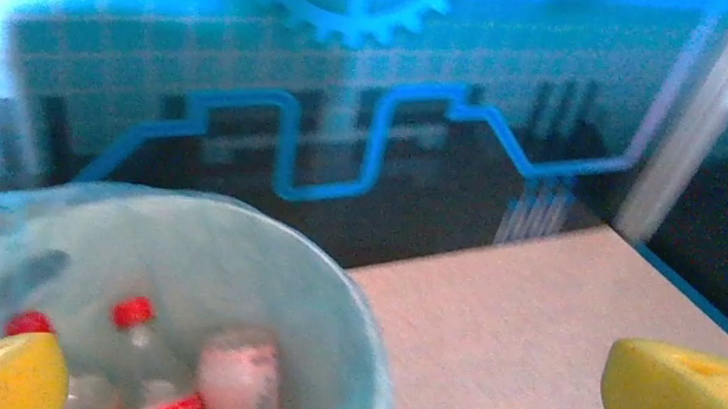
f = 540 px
Please say if the red cap at (135, 311) is on the left or right of the tool. Reply in plain English. With respect to the fingers, the red cap at (135, 311) is located on the left.
Tool tip moves 7 inches along its heading. Still short of the red cap at (135, 311) afterwards? Yes or no? Yes.
